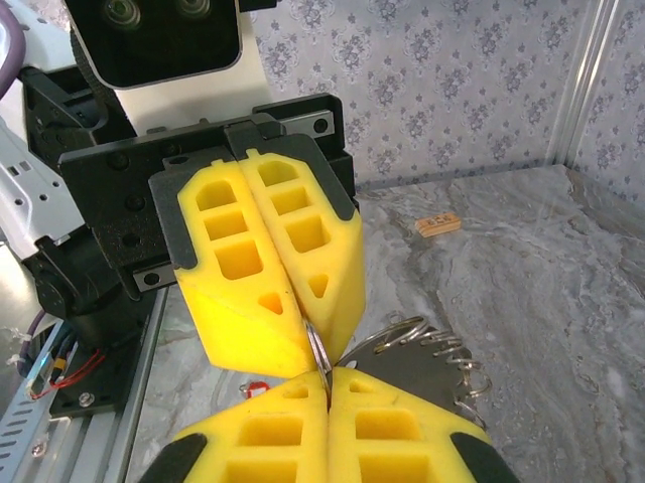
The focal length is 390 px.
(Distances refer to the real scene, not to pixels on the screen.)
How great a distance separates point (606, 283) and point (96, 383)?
58.9cm

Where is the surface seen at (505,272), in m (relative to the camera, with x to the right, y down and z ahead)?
(0.234, 0.039, 0.505)

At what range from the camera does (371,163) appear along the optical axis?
0.73 metres

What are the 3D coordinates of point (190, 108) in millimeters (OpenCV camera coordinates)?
(-48, -48, 141)

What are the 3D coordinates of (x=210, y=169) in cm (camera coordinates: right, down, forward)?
(-3.4, -2.2, 11.7)

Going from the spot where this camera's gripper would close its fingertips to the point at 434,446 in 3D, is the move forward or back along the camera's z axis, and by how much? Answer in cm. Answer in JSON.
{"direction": "back", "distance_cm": 3.4}

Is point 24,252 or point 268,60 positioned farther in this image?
point 268,60

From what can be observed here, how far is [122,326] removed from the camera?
1.394 feet

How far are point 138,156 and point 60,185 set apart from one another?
29.7cm

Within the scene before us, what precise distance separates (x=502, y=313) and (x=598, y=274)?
0.15 metres

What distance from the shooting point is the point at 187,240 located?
0.10 m

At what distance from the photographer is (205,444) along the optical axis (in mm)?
62

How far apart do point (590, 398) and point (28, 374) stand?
56.8 centimetres

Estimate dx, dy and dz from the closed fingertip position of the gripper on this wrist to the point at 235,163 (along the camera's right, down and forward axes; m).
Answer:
(-0.028, -0.059, 0.025)

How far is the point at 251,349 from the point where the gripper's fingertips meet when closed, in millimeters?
21

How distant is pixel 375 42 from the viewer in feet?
2.02

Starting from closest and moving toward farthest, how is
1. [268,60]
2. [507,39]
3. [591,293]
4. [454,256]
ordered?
[591,293] < [454,256] < [268,60] < [507,39]

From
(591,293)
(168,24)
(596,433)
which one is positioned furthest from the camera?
(591,293)

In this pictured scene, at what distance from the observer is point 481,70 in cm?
67.0

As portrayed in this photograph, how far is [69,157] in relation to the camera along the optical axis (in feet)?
0.40

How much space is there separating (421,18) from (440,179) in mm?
295

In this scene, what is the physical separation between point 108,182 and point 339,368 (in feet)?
0.31

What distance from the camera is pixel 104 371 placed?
0.41m

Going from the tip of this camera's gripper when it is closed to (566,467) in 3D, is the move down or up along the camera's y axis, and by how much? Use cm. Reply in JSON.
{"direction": "down", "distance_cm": 14.5}

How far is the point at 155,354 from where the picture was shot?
433mm

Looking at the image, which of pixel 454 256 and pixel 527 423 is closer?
pixel 527 423

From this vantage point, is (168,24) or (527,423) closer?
(168,24)
